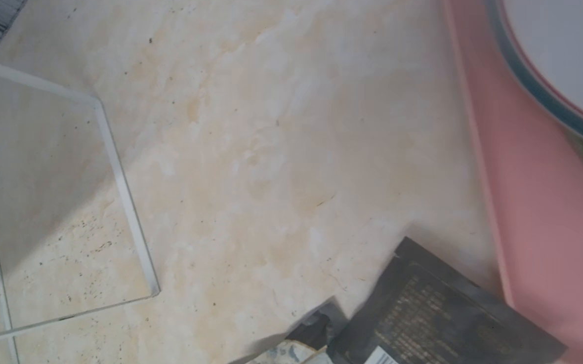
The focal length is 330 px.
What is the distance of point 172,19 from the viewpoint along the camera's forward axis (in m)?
0.286

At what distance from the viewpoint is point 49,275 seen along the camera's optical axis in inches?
13.86

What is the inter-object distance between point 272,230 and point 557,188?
0.148 meters

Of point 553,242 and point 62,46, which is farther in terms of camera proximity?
point 62,46

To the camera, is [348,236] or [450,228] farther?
[348,236]

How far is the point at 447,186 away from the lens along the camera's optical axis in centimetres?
19.2

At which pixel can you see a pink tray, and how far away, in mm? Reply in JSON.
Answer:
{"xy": [544, 278], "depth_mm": 170}

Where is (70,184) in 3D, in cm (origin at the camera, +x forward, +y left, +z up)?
(34.1, 24.9, -0.3)

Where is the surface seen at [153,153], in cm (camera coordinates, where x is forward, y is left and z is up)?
(28.6, 12.6, 2.3)

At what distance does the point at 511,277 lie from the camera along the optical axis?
0.573 feet

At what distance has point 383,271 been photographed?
7.64 inches

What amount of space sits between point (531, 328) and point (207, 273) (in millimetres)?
196

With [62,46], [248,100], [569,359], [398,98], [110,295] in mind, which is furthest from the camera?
[62,46]

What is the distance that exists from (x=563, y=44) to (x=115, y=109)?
0.324 meters

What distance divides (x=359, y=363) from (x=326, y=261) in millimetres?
57

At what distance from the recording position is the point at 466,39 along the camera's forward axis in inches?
7.58

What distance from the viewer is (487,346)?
0.168 metres

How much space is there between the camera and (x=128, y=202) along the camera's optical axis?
296mm
